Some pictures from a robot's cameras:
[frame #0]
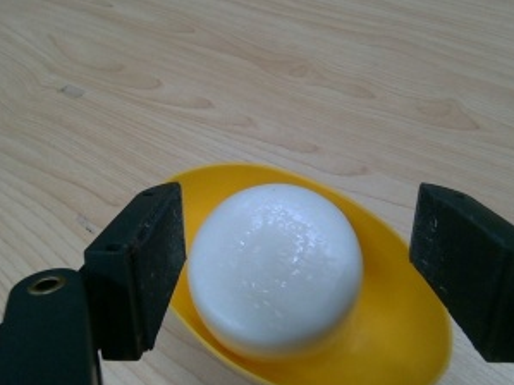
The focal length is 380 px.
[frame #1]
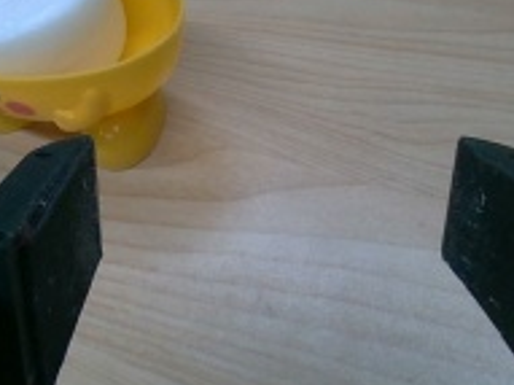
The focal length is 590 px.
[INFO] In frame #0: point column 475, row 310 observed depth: 7.6 centimeters
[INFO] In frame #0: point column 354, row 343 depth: 14.2 centimeters
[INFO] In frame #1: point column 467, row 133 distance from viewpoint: 21.2 centimeters
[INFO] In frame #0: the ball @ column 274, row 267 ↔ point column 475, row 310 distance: 6.7 centimeters
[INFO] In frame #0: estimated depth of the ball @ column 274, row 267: 13.1 centimeters
